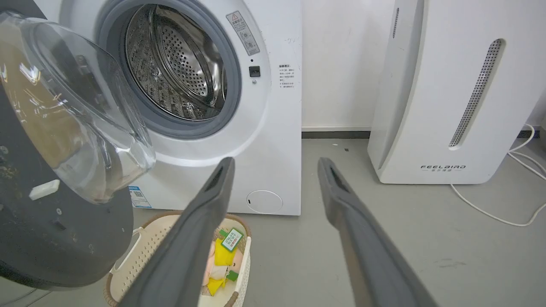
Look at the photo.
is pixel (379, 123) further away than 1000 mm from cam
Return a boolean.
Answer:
False
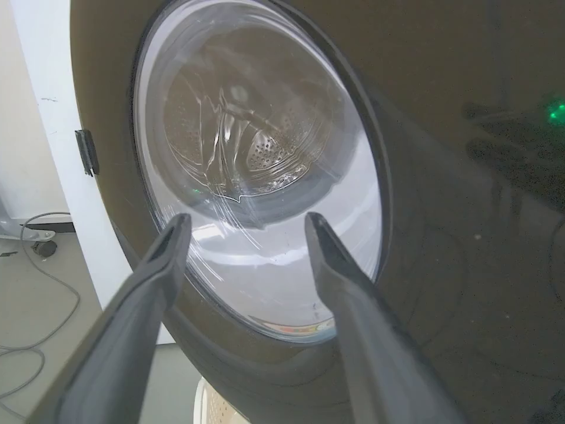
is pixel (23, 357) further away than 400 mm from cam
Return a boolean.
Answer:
True
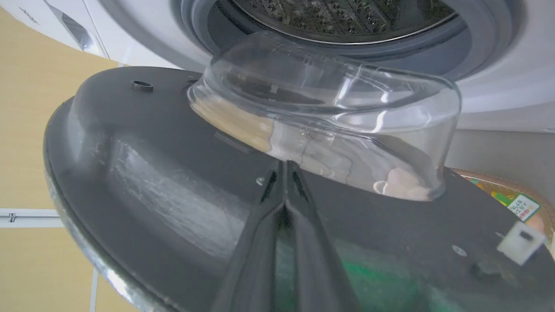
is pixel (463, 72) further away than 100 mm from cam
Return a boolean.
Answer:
True
